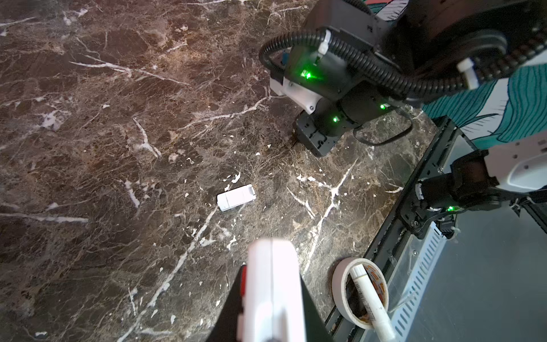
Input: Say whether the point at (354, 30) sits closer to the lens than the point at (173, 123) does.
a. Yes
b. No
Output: a
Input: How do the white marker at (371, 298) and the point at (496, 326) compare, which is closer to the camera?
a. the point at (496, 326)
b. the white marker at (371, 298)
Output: b
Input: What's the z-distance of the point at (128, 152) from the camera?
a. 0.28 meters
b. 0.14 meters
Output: a
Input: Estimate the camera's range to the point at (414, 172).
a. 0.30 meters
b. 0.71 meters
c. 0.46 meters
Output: c
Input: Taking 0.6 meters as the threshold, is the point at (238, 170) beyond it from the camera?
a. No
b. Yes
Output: a
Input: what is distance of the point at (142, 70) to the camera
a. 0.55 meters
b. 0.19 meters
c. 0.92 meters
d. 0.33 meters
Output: d
